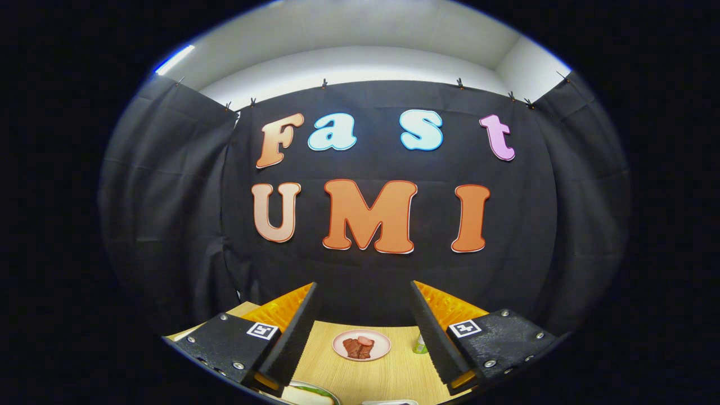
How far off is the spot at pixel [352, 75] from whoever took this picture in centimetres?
Looks like 77.8 cm.

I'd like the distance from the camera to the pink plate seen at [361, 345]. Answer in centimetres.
About 43.7 cm.

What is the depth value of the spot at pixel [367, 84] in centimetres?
That's 73.7 cm.

